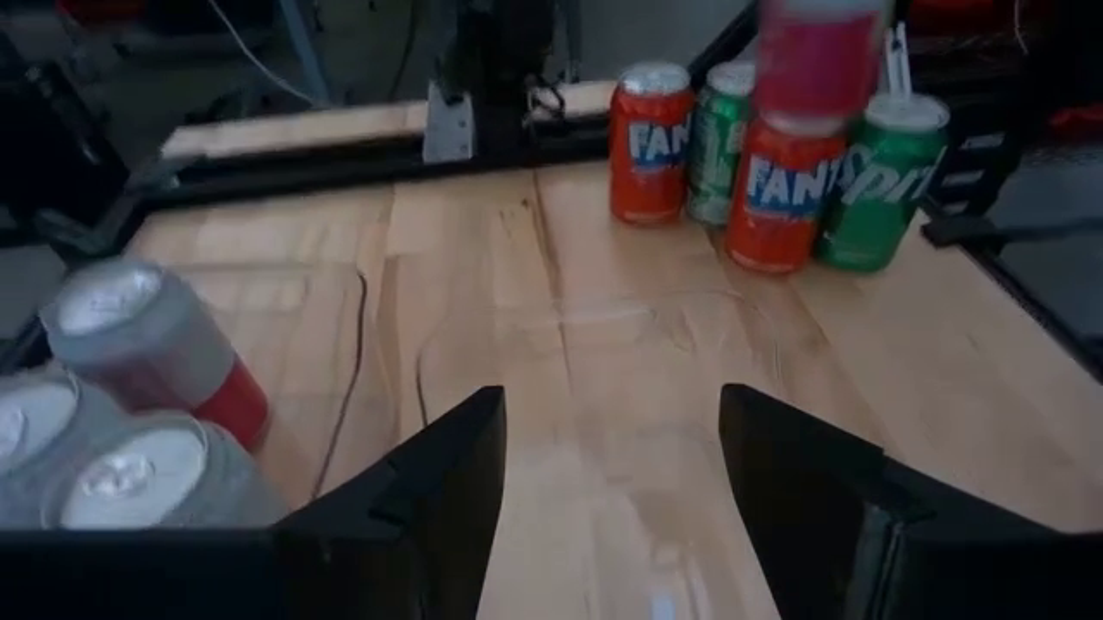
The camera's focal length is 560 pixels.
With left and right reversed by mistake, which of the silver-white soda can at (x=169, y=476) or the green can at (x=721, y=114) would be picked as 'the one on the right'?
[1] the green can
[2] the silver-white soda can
[2]
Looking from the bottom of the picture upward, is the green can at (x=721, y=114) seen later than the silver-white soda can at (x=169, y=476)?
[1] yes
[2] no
[1]
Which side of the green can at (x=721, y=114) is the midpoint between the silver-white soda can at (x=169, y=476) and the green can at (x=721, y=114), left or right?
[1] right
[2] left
[2]
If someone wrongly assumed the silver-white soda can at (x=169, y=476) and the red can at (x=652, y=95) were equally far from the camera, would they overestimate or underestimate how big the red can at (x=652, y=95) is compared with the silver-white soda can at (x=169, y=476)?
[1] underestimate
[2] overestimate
[1]
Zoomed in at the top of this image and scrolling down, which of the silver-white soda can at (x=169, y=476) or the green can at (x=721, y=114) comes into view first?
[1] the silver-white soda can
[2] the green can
[2]
